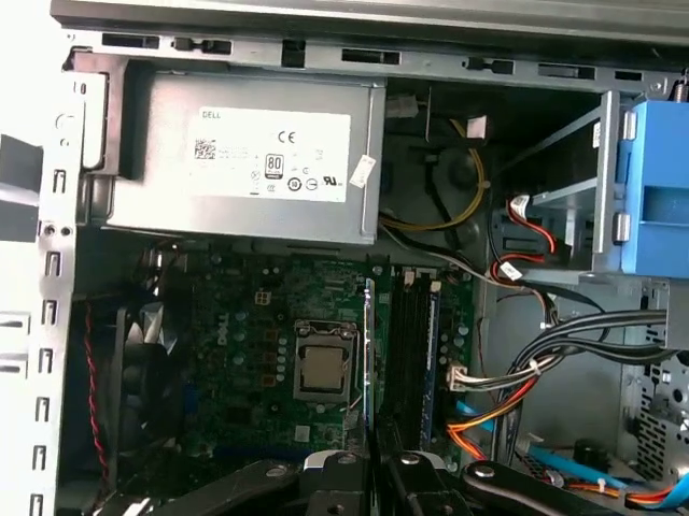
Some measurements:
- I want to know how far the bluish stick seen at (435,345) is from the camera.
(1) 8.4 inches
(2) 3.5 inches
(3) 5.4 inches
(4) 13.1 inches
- 4
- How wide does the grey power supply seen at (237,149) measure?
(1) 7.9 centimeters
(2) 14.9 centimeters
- 1
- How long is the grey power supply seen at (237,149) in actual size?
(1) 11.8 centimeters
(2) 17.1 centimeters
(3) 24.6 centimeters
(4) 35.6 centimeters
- 1
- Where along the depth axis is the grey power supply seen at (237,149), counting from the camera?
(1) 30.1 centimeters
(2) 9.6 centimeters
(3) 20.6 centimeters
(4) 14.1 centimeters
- 3
